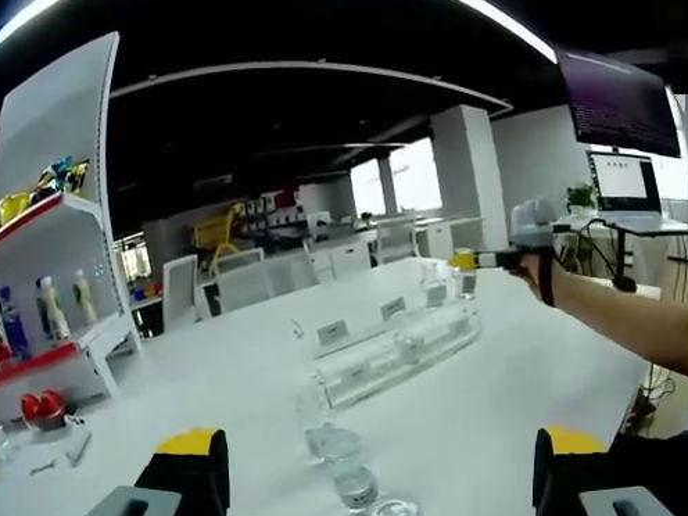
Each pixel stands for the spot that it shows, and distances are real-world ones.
distance from the spot at pixel (362, 140) to the spot at pixel (419, 83)	2.2 m
proximity winner the spot at pixel (160, 323) vs the spot at pixel (527, 412)	The spot at pixel (527, 412)
the spot at pixel (162, 230) depth (from camera)	4.7 m
depth margin the spot at pixel (362, 140) over the spot at pixel (419, 83)	2.1 m
true distance the spot at pixel (484, 466) to the spot at pixel (160, 323)	3.1 m
the spot at pixel (484, 466) distance from lens	0.2 m
